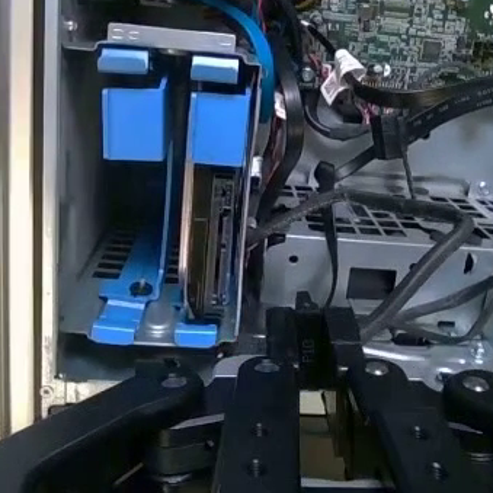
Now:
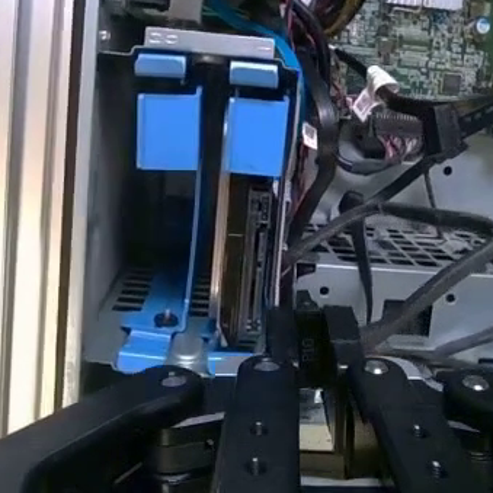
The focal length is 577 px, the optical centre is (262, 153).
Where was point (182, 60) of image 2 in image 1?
[144, 56]
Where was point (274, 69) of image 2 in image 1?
[234, 64]
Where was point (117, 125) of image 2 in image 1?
[88, 109]
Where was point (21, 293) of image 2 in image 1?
[14, 246]
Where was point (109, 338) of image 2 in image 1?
[87, 307]
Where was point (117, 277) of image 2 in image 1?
[99, 240]
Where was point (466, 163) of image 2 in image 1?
[443, 130]
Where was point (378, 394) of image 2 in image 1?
on the gripper
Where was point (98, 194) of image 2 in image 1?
[71, 176]
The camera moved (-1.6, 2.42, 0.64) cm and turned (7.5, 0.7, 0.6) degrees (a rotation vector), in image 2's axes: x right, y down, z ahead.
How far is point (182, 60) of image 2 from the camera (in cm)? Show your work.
In image 1: (144, 56)
Lens distortion: small
With the camera's turn undone = (144, 56) rotated by (-7.5, -0.7, -0.6) degrees = (138, 134)
Shift in y = 134 - 60 = 74 px
Pixels from centre = 134 - 153 = -19 px
Depth = (focal length * move down - pixels from centre * move ahead) / shift = (577 * 2.42 - (-19) * 0.64) / 74 = (1396.34 - (-12.16)) / 74 = 1408.5 / 74 = 19.0 cm
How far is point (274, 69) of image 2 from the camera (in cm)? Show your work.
In image 1: (234, 64)
Lens distortion: small
With the camera's turn undone = (234, 64) rotated by (-7.5, -0.7, -0.6) degrees = (227, 141)
Shift in y = 141 - 69 = 72 px
Pixels from centre = 141 - 153 = -12 px
Depth = (focal length * move down - pixels from centre * move ahead) / shift = (577 * 2.42 - (-12) * 0.64) / 72 = (1396.34 - (-7.68)) / 72 = 1404.02 / 72 = 19.5 cm
